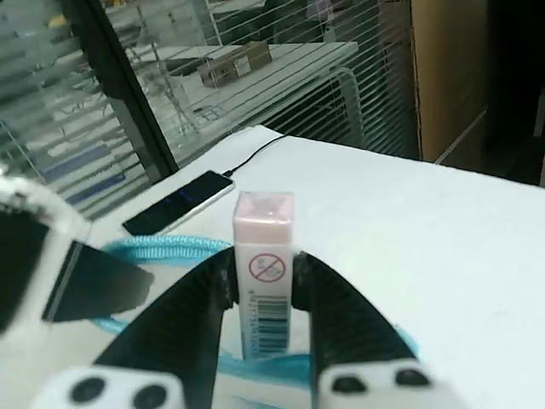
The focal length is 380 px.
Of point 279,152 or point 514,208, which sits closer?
point 514,208

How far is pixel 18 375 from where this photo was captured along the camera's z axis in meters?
0.409

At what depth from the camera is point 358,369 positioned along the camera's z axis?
82mm

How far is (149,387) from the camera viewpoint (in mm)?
76

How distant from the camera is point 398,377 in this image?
8.0 cm

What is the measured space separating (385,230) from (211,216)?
0.784ft

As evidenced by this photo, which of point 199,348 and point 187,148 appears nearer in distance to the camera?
point 199,348

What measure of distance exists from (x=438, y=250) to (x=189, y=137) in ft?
2.027

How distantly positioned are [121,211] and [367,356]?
1.950 feet

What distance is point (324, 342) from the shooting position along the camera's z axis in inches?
3.60

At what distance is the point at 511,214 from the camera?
1.246 feet

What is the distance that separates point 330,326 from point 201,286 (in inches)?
1.62

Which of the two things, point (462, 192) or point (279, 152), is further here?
point (279, 152)

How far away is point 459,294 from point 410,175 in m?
0.184

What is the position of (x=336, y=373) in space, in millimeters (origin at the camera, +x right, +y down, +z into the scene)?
(12, 35, 81)

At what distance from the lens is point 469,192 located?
0.419 m

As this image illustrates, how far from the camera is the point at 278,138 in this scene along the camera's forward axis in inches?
25.60

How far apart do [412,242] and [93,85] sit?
64.0 centimetres

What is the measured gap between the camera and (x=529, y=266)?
0.329 meters

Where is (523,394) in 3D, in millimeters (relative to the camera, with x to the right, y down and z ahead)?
(160, 126, 254)

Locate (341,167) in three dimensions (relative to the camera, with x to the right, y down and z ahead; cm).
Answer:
(8.1, -5.2, 52.8)

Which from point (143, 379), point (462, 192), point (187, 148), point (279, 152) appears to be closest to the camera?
point (143, 379)

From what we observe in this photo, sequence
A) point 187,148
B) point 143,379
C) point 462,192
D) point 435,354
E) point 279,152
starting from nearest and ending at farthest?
point 143,379 < point 435,354 < point 462,192 < point 279,152 < point 187,148
